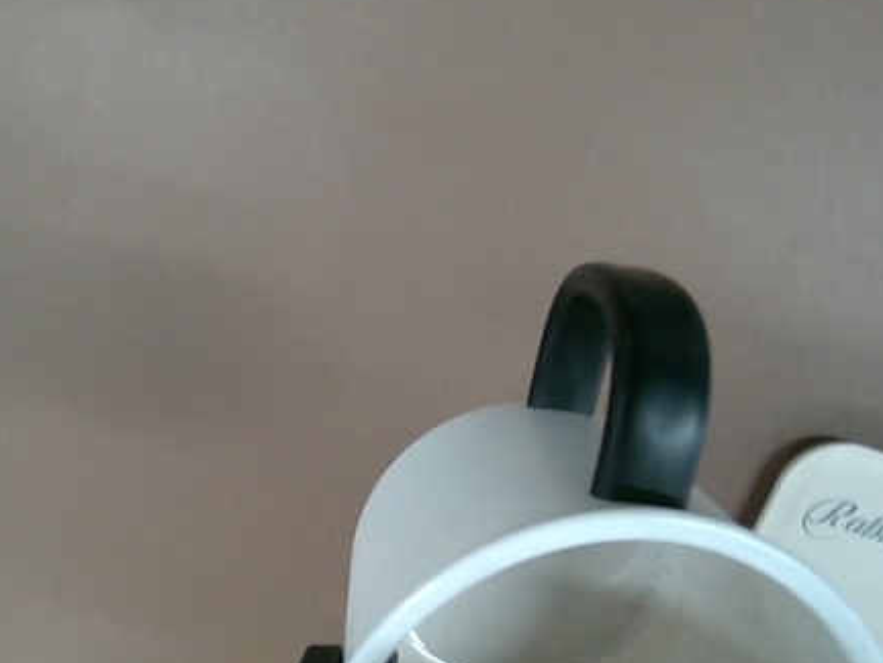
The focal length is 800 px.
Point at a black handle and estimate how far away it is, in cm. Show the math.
Location: (630, 320)
Opposite edges: (606, 497), (635, 268)
Apparent size = sqrt((635 - 606)^2 + (497 - 268)^2) = 231 px
Physical size: about 3.8 cm
Depth = focal length * physical size / apparent size = 800 * 3.8 / 231 = 13.2 cm
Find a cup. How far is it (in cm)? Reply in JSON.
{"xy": [567, 604], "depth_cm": 20.5}
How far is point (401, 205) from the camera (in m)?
0.43
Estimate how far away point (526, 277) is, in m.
0.44
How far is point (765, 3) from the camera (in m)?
0.39
